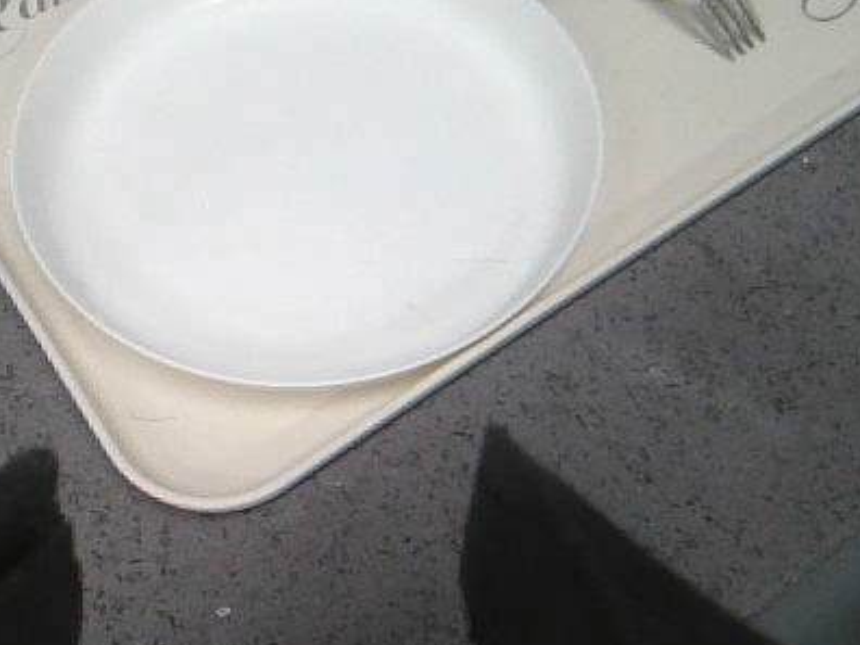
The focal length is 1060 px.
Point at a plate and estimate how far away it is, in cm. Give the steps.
Position in the image: (309, 144)
Endpoints: (14, 154), (600, 154)
Apparent size = 600 - 14 = 586 px
Physical size ≈ 18.3 cm
Depth = focal length · physical size / apparent size = 1060 · 18.3 / 586 = 33.1 cm
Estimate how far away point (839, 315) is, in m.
0.312
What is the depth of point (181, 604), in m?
0.279
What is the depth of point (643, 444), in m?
0.295
